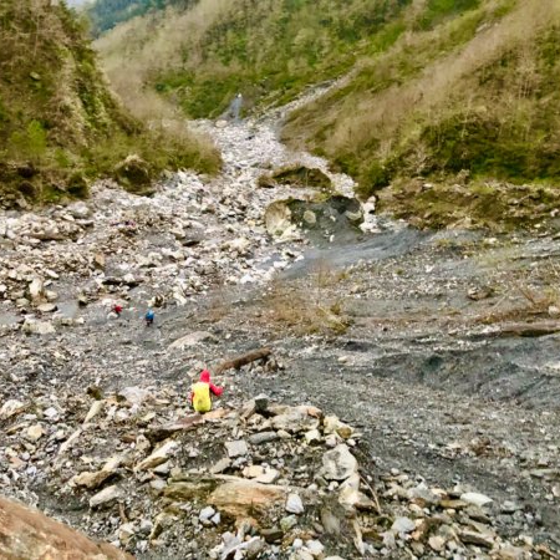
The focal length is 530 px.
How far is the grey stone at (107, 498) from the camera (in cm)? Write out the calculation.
Endpoints: (89, 506), (120, 488)
Physical size ≈ 36.7 cm
Size in pixels = √((120 − 89)² + (506 − 488)²) = 36 px
Depth = focal length × physical size / size in pixels = 530 × 36.7 / 36 = 540.3 cm
